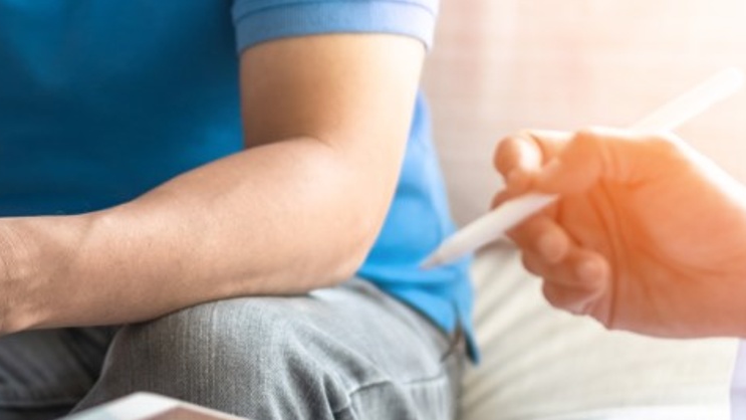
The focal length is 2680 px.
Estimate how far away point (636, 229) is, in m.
1.109
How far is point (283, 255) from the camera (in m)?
1.207
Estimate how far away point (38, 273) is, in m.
1.160
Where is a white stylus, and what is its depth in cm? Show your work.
Pixel: (540, 201)
Opposite edges: (423, 268), (740, 71)
Size in the image = √((740 − 423)² + (268 − 71)²) = 373 px
Real size ≈ 15.5 cm
Depth = focal length × real size ÷ size in the image = 2680 × 15.5 ÷ 373 = 111.4 cm
